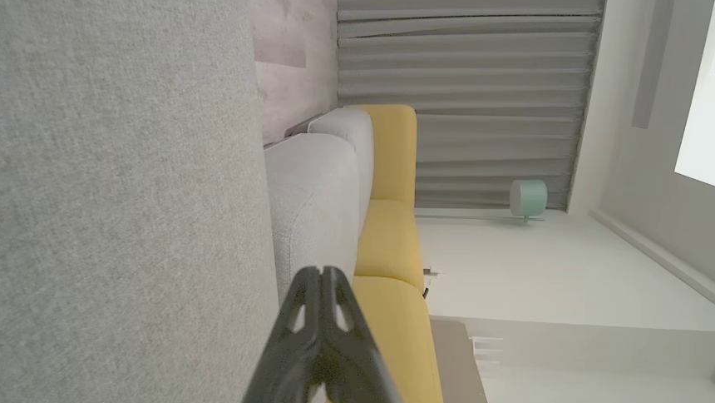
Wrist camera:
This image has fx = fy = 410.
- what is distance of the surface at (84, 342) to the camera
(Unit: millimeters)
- about 176 millimeters
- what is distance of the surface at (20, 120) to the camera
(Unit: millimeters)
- about 148 millimeters
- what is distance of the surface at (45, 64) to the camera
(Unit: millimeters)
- about 164 millimeters
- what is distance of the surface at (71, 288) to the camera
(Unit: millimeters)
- about 170 millimeters
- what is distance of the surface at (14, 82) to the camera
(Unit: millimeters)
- about 147 millimeters
